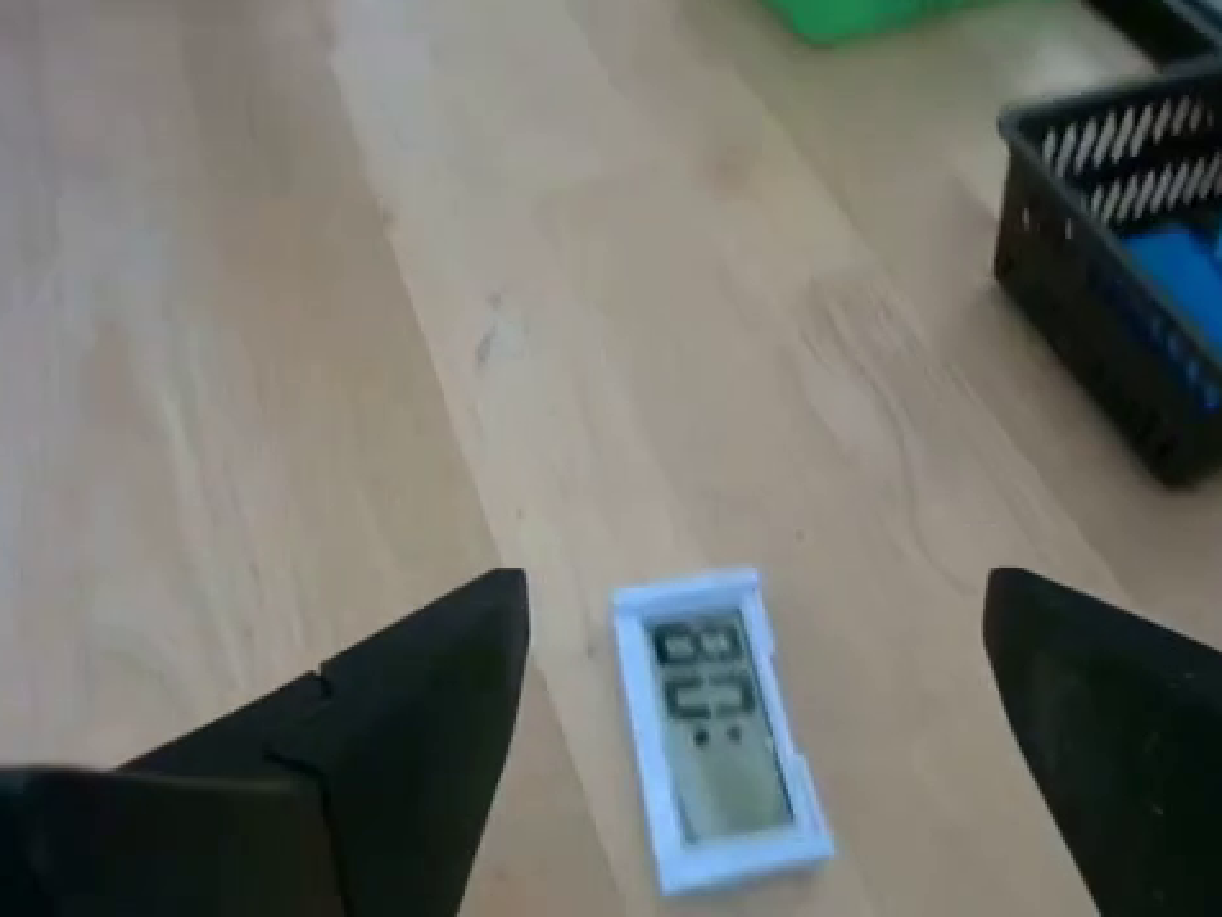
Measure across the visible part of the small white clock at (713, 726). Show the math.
True span ~ 3.2 cm
Edge pixels: (635, 745), (785, 710)
Span in pixels = sqrt((785 - 635)**2 + (745 - 710)**2) = 154 px
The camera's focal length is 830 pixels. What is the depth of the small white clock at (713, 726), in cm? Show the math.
Depth = focal length * true span / span in pixels = 830 * 3.2 / 154 = 17.2 cm
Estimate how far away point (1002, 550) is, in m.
0.215
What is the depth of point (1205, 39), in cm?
31.1
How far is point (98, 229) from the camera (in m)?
0.256
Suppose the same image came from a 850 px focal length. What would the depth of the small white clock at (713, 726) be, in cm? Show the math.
Depth = focal length * true span / span in pixels = 850 * 3.2 / 154 = 17.7 cm
